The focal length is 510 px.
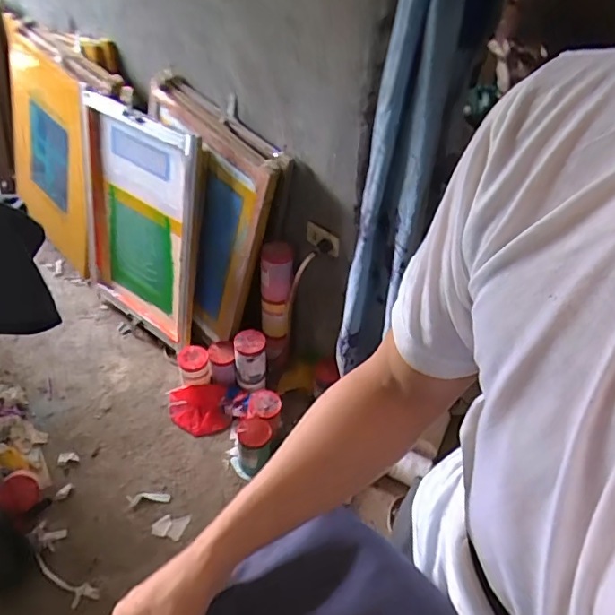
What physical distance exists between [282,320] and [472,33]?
3.320ft

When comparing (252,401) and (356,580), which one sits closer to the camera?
(356,580)

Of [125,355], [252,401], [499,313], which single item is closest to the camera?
[499,313]

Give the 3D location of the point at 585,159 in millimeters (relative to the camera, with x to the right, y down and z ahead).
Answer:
(134, -71, 247)

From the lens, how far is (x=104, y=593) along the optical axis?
1314 mm

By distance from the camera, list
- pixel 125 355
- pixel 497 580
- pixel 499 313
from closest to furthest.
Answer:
1. pixel 499 313
2. pixel 497 580
3. pixel 125 355

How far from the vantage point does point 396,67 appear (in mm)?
978

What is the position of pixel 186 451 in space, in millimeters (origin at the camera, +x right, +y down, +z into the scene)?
(-380, 450, 1610)

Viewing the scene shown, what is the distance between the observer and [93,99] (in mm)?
1522

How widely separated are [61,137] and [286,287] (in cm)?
92.2

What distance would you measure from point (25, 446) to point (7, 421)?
0.10 metres

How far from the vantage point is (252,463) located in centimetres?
153.6

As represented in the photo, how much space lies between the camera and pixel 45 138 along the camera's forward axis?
178.0 cm

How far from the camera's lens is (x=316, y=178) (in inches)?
55.78

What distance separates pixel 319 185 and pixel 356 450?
1.09 metres

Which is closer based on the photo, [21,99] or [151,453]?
[151,453]

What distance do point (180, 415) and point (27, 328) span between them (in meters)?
0.76

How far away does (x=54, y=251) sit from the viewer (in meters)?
2.10

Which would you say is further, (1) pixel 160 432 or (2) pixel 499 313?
(1) pixel 160 432

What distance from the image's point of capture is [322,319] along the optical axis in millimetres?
1671

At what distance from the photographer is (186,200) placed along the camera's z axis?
153.0cm

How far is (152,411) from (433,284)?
1.50 m

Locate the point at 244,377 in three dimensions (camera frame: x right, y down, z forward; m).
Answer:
(-0.204, 0.227, 1.660)
